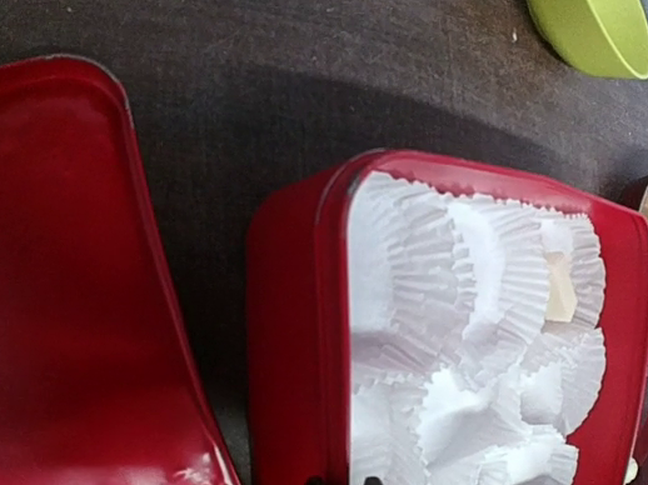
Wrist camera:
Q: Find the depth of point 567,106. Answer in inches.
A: 9.1 in
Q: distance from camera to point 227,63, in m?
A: 0.135 m
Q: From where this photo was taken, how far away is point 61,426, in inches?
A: 4.1 in
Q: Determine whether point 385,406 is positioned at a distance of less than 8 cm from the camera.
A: no
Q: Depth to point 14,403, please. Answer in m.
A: 0.097 m
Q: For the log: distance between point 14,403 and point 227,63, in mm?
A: 130 mm
